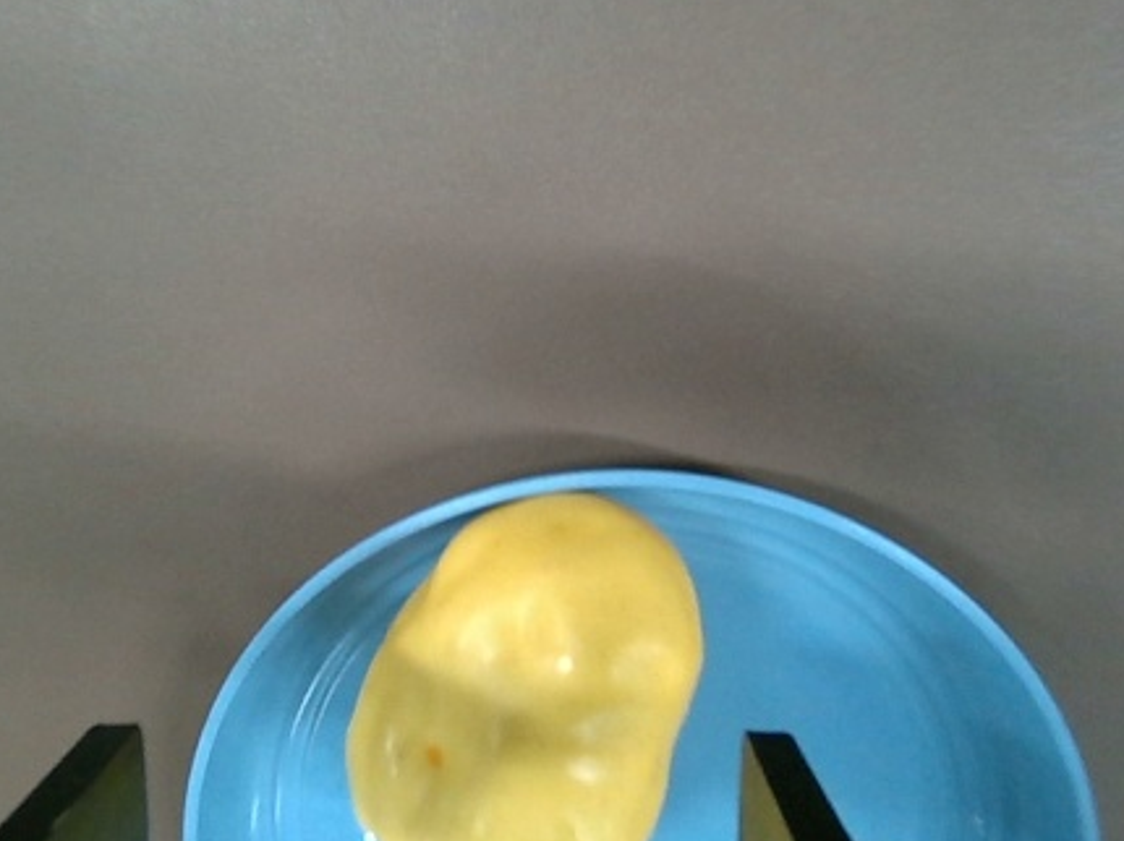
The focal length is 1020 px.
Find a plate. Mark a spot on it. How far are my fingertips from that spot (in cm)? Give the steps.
Where the fingertips would meet: at (452, 753), depth: about 16.4 cm
Plate: at (840, 641), depth: about 21.6 cm
Ahead = object depth - fingertip depth = 21.6 - 16.4 = 5.2 cm
Right of the fingertips: about 8.0 cm
Down from the fingertips: about -0.5 cm
Distance = sqrt(ahead^2 + right^2 + down^2) = sqrt(5.2^2 + 8.0^2 + (-0.5)^2) = 9.6 cm
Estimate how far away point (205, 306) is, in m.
0.220
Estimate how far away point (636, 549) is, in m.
0.183
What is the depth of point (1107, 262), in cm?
20.4
